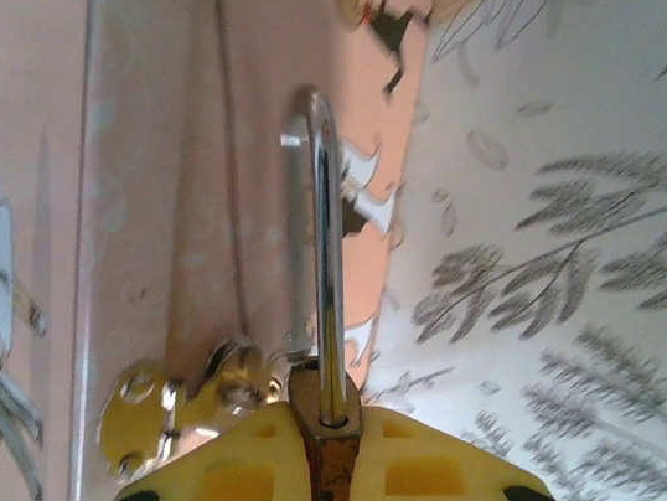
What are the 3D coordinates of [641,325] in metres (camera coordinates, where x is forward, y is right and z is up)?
(0.099, 0.063, -0.015)

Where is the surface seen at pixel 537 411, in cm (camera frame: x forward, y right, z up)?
(11.3, 4.8, -3.8)

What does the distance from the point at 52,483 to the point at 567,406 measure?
108 millimetres

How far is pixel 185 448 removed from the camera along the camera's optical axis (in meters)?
0.095

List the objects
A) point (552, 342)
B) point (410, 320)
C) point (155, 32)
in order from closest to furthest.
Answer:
point (155, 32), point (552, 342), point (410, 320)

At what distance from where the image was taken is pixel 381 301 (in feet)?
0.465

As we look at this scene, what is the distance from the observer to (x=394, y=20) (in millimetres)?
116

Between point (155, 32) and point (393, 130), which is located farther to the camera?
point (393, 130)

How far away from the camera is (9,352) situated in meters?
0.105

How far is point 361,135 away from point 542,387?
0.073m

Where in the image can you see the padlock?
(321,239)

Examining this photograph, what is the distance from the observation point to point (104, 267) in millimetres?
76

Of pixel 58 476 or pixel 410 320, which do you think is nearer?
pixel 58 476

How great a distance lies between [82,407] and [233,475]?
0.029 metres

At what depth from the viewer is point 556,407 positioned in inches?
4.35

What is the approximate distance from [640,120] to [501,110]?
29mm

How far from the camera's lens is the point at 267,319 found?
0.347 ft

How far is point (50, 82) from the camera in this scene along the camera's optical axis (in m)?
0.079
